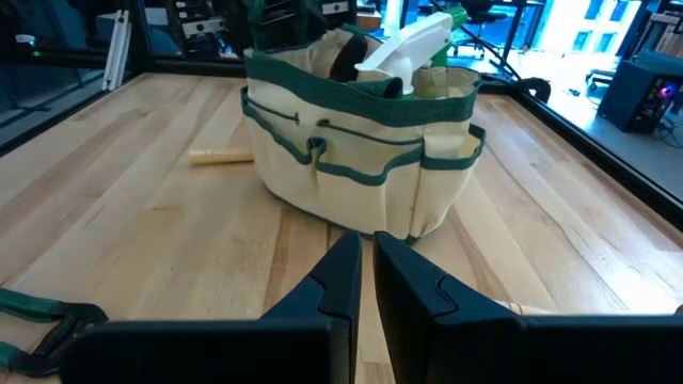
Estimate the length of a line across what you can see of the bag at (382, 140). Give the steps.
Actual size ≈ 18.5 cm
Edge pixels: (242, 94), (470, 169)
Size in the image = √((470 - 242)² + (169 - 94)²) = 240 px
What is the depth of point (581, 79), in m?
3.531
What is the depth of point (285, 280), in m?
0.262
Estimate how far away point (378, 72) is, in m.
0.215
